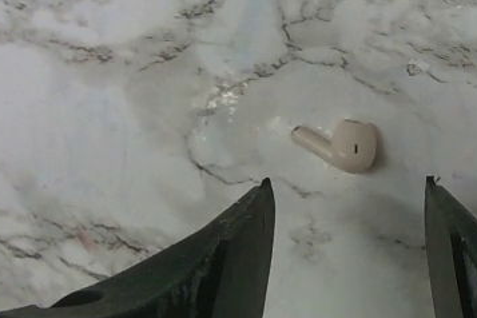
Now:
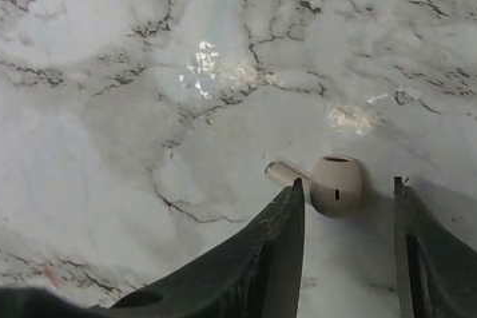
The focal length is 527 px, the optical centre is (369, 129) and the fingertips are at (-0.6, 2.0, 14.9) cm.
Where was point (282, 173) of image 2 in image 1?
[306, 135]
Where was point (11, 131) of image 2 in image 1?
[58, 103]
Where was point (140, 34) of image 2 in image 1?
[186, 16]
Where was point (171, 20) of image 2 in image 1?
[215, 4]
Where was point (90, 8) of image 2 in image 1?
out of view
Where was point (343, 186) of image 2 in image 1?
[361, 142]
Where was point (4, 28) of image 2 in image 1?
[62, 11]
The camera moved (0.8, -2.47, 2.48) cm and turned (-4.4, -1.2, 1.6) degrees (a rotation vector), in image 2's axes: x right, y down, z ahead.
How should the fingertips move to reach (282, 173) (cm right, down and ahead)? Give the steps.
In image 1: (306, 135)
Lens distortion: small
Corrected for the turn = (306, 135) rotated by (4.4, 1.2, -1.6) degrees = (317, 96)
Parallax in y = 96 - 173 = -77 px
Pixels from centre = 96 - 129 = -33 px
Depth = (focal length · move down - pixels from centre · move ahead) / parallax = (527 · (-2.47) - (-33) · 2.48) / (-77) = (-1301.69 - (-81.84)) / (-77) = -1219.85 / (-77) = 15.8 cm
Right of the camera = (x - centre x) · depth / focal length = (282 - 369) · 15.8 / 527 = -2.6 cm
Down from the camera = (y - centre y) · depth / focal length = (173 - 129) · 15.8 / 527 = 1.3 cm
From the fingertips = (right, down, depth) - fingertips = (-2.6, 1.3, 15.8) - (-0.6, 2.0, 14.9) = (-2.0, -0.7, 0.9) cm
Would the fingertips close on that exact spot? maybe
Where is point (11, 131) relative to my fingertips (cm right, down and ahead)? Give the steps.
In image 1: (58, 103)
Lens distortion: small
Corrected for the turn = (58, 103) rotated by (4.4, 1.2, -1.6) degrees = (70, 71)
Parallax in y = 71 - 131 = -60 px
Pixels from centre = 71 - 129 = -58 px
Depth = (focal length · move down - pixels from centre · move ahead) / parallax = (527 · (-2.47) - (-58) · 2.48) / (-60) = (-1301.69 - (-143.84)) / (-60) = -1157.85 / (-60) = 19.3 cm
Right of the camera ≈ -13.3 cm
Down from the camera ≈ 0.1 cm
From the fingertips = (right, down, depth) - fingertips = (-13.3, 0.1, 19.3) - (-0.6, 2.0, 14.9) = (-12.7, -1.9, 4.4) cm
Would the fingertips close on that exact spot? no
